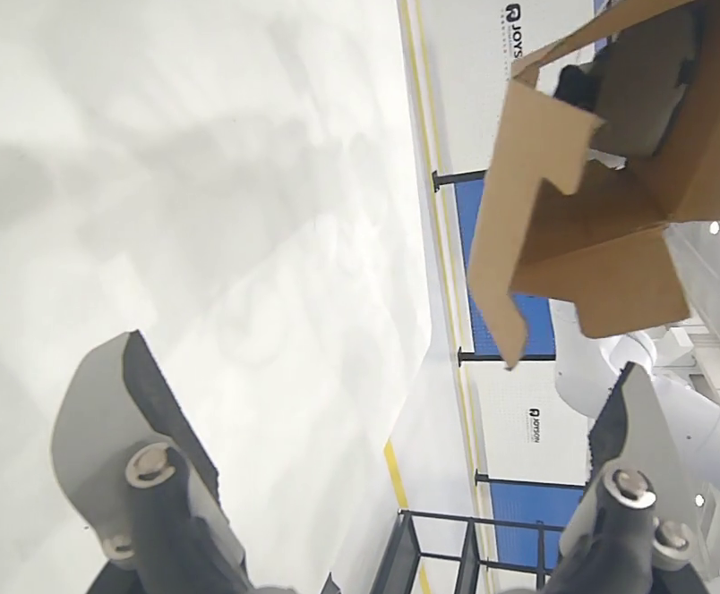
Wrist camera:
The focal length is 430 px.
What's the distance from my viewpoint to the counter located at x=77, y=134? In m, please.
Approx. 0.196 m.

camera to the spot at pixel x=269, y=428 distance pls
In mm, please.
Approx. 313 mm.

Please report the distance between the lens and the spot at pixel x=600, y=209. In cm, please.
Approx. 16.6 cm.

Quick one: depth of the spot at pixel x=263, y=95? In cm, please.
Approx. 32.5 cm.

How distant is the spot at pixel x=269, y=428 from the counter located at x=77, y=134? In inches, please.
Approx. 8.2 in.

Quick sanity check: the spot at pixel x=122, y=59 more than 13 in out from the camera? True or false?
False.

